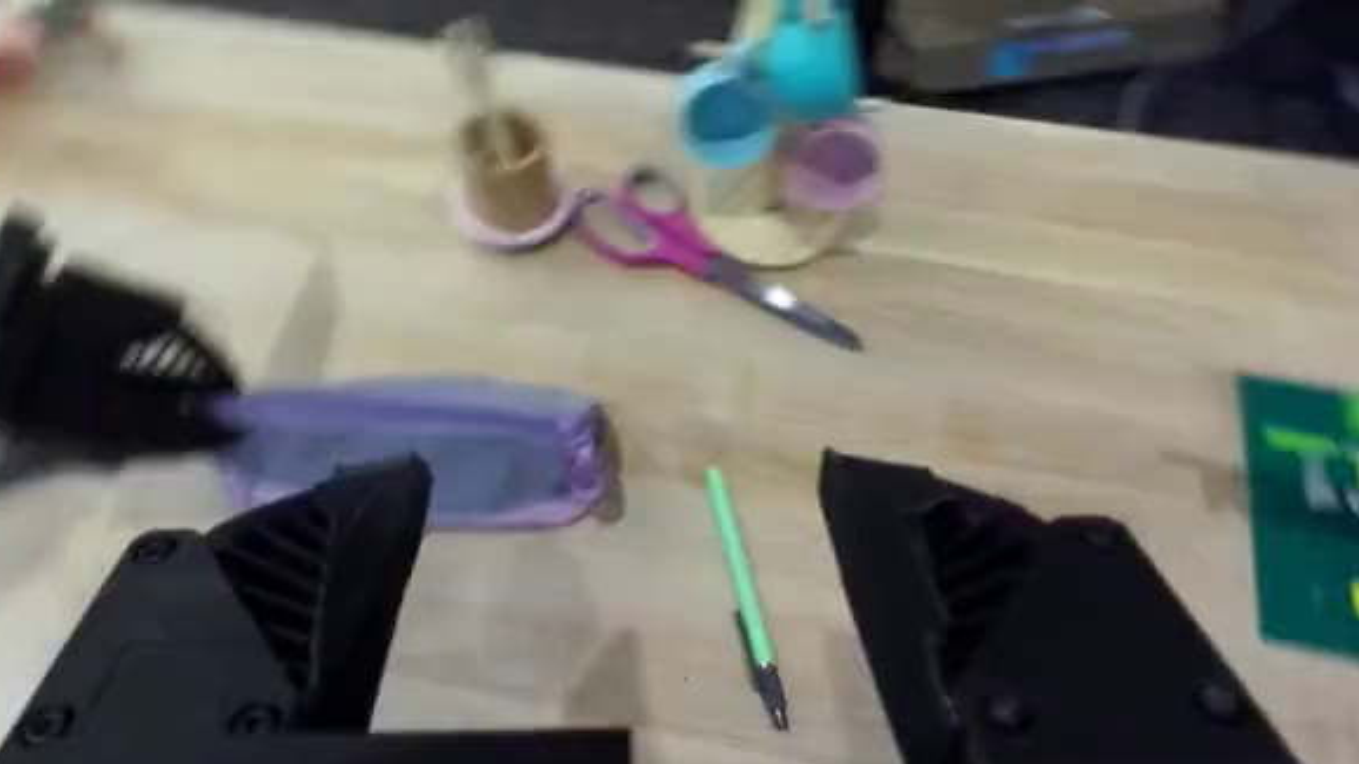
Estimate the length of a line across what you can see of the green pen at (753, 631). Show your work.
Physical size: about 14.6 cm
Edge pixels: (711, 466), (779, 730)
Size in pixels = sqrt((779 - 711)^2 + (730 - 466)^2) = 273 px
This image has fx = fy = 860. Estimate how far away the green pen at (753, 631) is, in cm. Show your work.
Distance from the camera = focal length * physical size / size in pixels = 860 * 14.6 / 273 = 46.0 cm
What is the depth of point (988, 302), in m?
0.55
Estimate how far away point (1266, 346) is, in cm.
53.4
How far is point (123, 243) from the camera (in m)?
0.58
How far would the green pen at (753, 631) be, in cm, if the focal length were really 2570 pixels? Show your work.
Distance from the camera = focal length * physical size / size in pixels = 2570 * 14.6 / 273 = 137.4 cm
